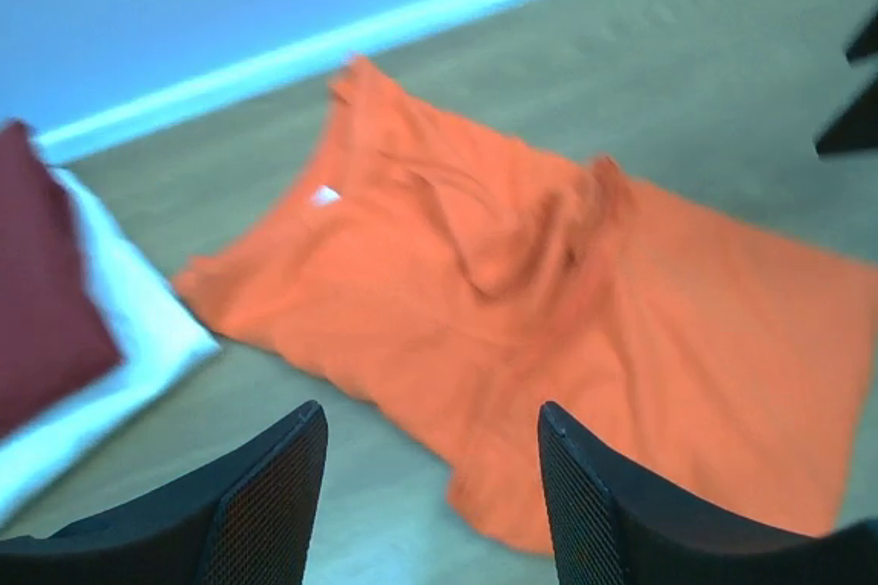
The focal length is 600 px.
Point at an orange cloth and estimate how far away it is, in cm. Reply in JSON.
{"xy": [483, 277], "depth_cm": 37.9}
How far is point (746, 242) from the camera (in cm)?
39.7
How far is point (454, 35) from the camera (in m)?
0.48
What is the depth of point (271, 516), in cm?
10.7
